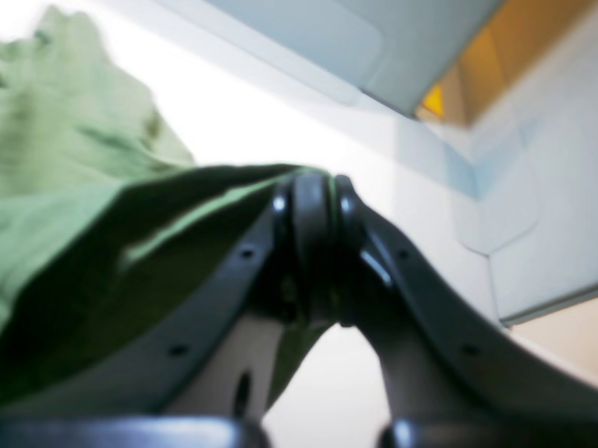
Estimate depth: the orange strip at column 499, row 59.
61.8 cm

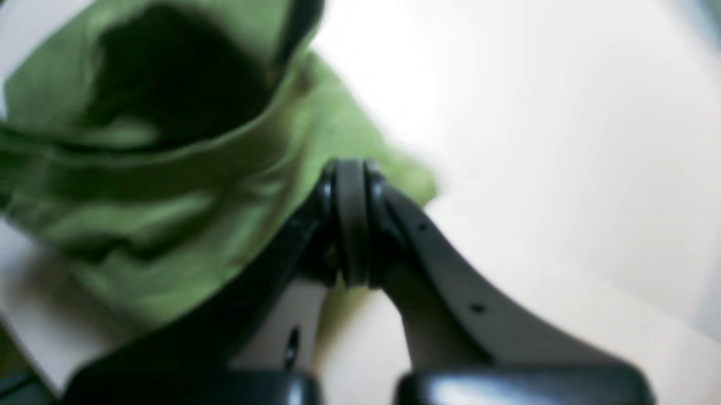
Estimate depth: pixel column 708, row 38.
29.8 cm

